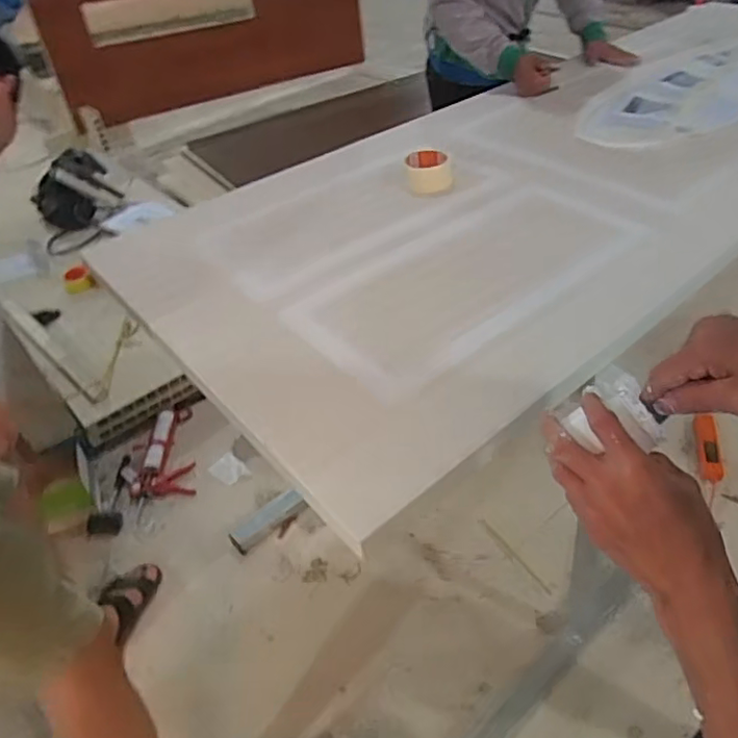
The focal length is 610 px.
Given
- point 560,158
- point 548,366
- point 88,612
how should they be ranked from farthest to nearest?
point 560,158 → point 88,612 → point 548,366

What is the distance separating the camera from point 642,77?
4.770 ft

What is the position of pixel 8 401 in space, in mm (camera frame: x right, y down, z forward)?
(-954, 83, 1792)

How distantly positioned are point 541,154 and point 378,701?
1.20 m

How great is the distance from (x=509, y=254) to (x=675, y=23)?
1335mm

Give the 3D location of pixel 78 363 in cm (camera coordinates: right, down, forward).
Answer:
(-98.2, -2.3, 225.6)

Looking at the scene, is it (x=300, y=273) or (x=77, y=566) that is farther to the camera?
(x=77, y=566)

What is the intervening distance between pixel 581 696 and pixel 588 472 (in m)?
1.08

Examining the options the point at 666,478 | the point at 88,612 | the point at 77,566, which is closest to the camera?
the point at 666,478

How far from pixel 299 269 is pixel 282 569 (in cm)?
87.4

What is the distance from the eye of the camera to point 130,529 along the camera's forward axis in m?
1.77

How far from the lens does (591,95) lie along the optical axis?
55.73 inches

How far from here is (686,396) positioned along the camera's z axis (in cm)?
40.9

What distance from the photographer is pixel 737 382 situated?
0.38 metres

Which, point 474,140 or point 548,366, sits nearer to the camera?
point 548,366

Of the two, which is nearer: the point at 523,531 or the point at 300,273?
the point at 300,273

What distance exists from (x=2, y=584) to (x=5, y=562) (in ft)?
0.11

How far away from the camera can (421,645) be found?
1.39m

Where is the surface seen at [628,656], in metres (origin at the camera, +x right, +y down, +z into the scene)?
(0.525, 0.578, 1.199)

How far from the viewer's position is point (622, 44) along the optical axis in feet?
5.19

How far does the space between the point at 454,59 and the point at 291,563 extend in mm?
1468

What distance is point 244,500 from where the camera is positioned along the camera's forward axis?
69.68 inches

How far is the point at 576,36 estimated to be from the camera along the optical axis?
1.63 m
